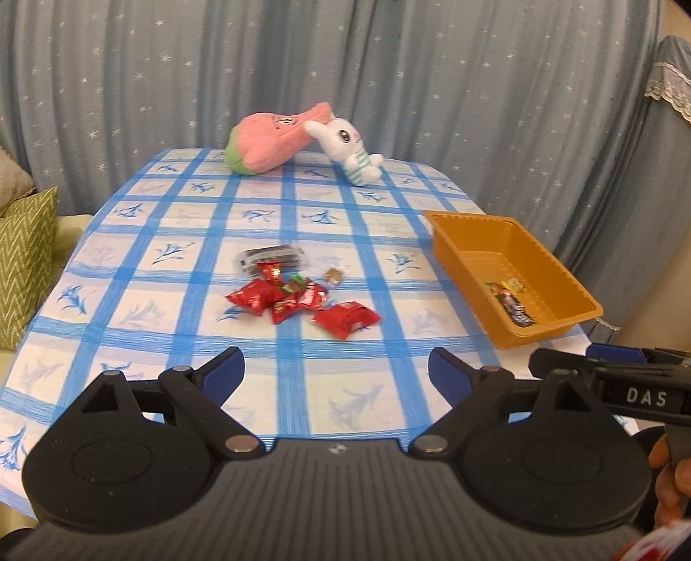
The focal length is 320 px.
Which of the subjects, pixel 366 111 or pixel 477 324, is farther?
pixel 366 111

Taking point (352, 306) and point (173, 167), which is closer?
point (352, 306)

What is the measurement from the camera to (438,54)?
0.75 m

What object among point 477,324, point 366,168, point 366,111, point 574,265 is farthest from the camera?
point 574,265

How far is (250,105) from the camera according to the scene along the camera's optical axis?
801 millimetres

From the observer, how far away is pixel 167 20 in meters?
0.56

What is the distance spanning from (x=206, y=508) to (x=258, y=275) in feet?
1.25

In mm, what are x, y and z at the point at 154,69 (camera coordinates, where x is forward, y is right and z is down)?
(643, -494, -553)

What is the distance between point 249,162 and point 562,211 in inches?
46.14

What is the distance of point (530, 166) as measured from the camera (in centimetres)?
102.6

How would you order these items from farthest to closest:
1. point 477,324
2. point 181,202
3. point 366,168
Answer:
point 366,168, point 181,202, point 477,324

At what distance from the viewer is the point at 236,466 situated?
52mm

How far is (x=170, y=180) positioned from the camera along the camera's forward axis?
1.951 feet

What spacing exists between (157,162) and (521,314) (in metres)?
0.82

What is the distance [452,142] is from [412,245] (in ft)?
1.96

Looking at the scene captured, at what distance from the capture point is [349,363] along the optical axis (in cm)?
32.7

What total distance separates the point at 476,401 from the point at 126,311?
381mm

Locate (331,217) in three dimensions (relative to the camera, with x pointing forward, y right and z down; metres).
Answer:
(0.556, -0.011, -0.098)

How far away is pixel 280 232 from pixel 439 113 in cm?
69.3

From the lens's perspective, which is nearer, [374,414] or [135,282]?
[374,414]

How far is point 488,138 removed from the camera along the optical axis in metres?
0.90

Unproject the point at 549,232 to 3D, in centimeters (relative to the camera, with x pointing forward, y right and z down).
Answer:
(111.7, 87.5, -16.9)

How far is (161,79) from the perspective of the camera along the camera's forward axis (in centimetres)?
66.5
